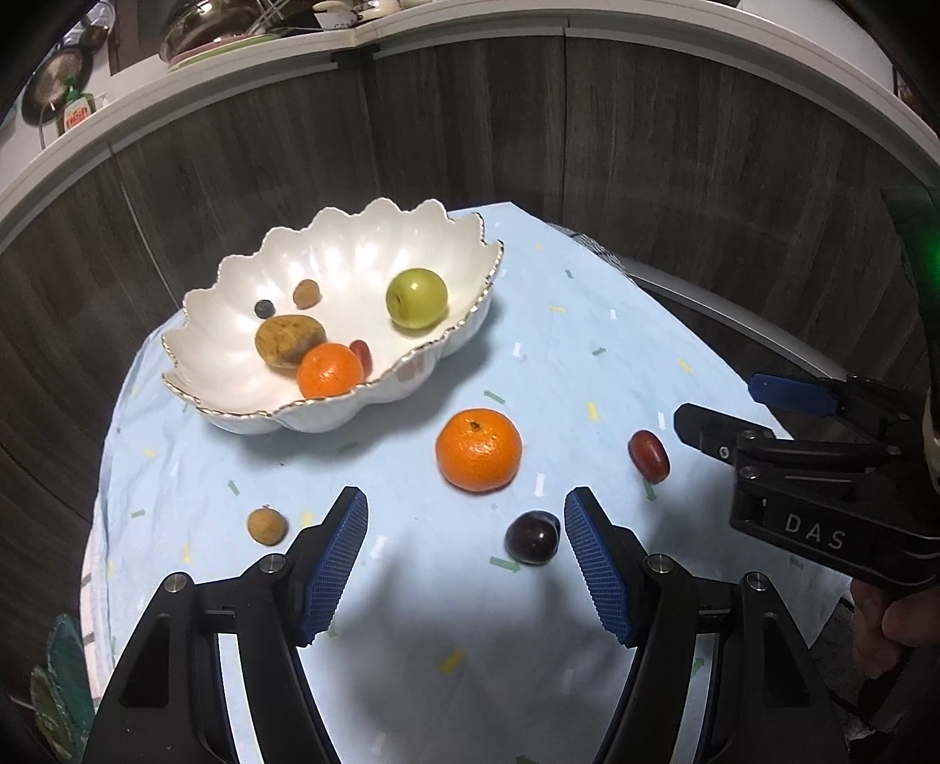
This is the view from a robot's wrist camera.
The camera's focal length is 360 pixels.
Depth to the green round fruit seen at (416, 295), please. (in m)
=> Roughly 0.254 m from the viewpoint.
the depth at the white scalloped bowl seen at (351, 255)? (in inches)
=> It's 13.5 in away.
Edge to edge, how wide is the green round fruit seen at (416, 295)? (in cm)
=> Maybe 4.7 cm.
